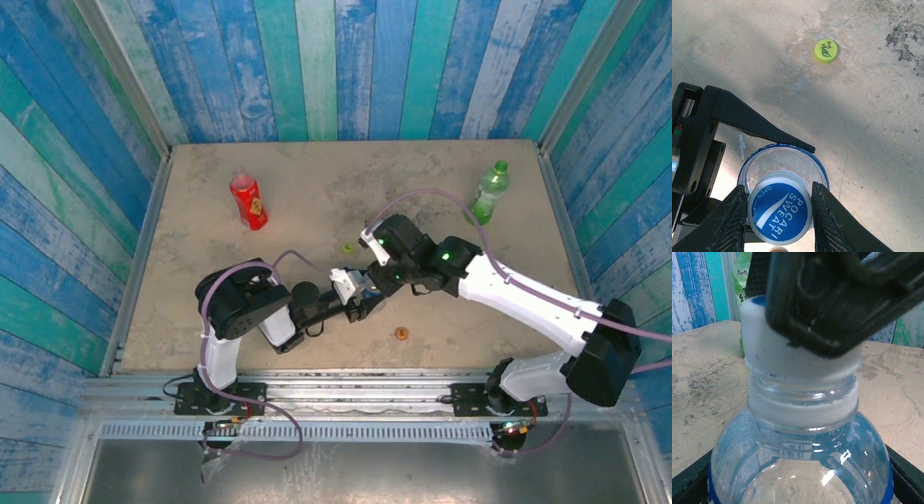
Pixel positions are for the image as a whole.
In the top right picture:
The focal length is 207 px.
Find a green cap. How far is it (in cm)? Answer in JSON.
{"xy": [826, 51], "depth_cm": 25.8}
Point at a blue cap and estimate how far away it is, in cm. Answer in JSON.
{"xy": [780, 212], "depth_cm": 9.1}
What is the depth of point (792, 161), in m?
0.13
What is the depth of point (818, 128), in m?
0.26
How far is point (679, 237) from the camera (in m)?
0.12
